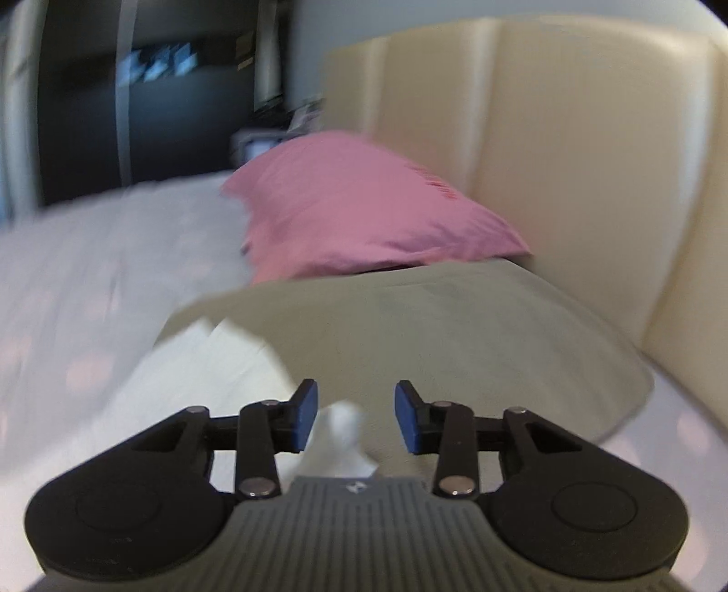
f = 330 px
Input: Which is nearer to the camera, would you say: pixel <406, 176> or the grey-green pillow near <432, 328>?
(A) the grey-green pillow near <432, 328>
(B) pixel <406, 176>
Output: (A)
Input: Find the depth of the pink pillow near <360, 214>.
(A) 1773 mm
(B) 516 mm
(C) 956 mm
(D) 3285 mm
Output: (B)
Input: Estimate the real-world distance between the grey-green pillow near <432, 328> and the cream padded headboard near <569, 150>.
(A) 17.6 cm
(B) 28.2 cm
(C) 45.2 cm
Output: (C)
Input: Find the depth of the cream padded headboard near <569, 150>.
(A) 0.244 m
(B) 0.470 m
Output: (B)
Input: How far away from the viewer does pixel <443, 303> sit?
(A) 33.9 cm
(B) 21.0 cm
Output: (A)
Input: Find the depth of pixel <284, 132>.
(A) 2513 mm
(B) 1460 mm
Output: (B)
